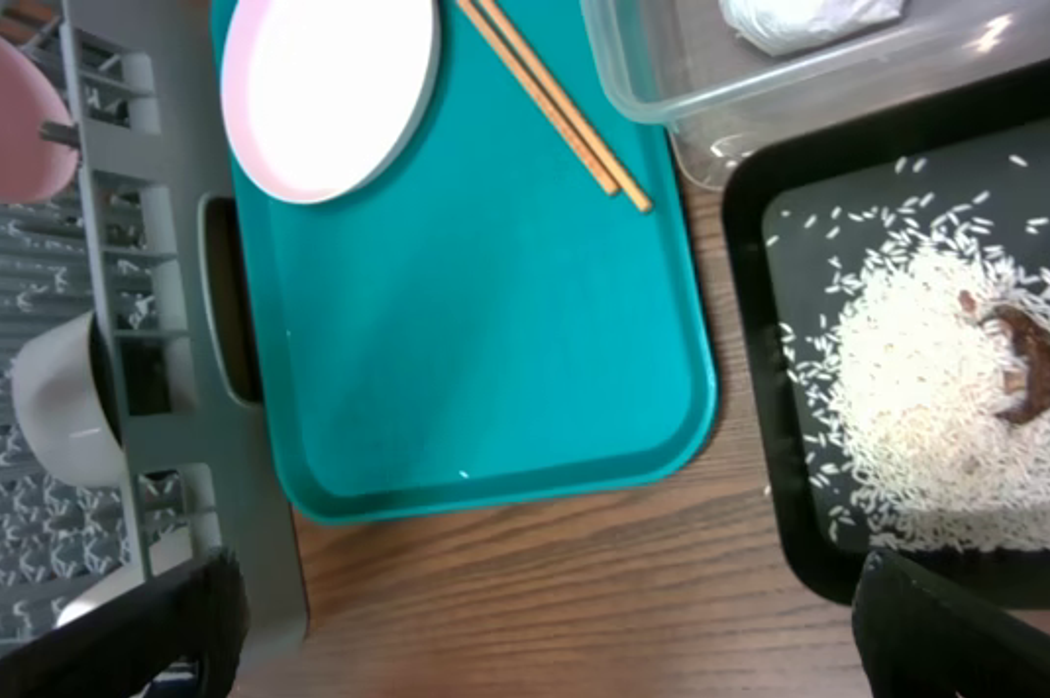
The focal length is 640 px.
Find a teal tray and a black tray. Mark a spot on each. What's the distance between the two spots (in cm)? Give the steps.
Teal tray: pixel (485, 349), depth: about 37.0 cm
Black tray: pixel (1027, 579), depth: about 24.4 cm
Gap across the image: about 23.9 cm
Depth gap = 37.0 - 24.4 = 12.6 cm
Straight-line distance = sqrt(gap across the image^2 + depth gap^2) = sqrt(23.9^2 + 12.6^2) = 27.0 cm
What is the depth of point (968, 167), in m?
0.26
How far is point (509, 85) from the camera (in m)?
0.36
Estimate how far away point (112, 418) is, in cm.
36.6
